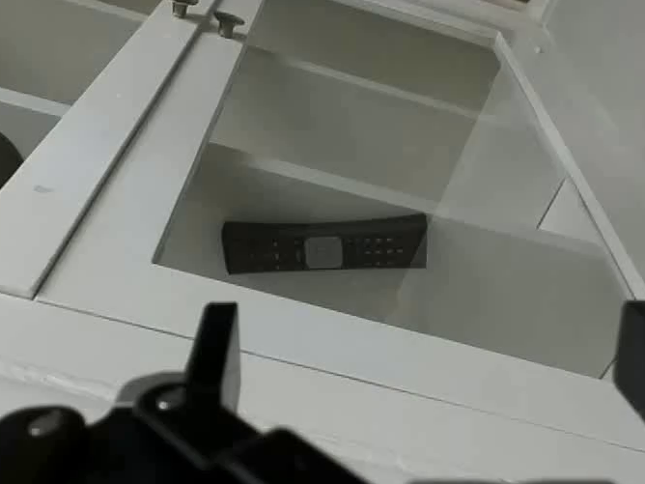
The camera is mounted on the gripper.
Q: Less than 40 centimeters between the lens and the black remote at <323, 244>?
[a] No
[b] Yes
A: [a]
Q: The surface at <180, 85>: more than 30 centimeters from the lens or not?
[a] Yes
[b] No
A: [a]
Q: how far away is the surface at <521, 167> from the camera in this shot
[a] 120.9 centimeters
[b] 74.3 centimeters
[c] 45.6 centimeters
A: [b]
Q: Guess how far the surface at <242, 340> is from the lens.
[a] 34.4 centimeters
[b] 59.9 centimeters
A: [a]
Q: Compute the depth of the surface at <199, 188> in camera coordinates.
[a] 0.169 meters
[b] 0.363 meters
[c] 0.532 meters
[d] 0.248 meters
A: [c]
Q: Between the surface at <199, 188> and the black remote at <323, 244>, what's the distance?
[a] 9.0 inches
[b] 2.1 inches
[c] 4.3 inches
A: [c]
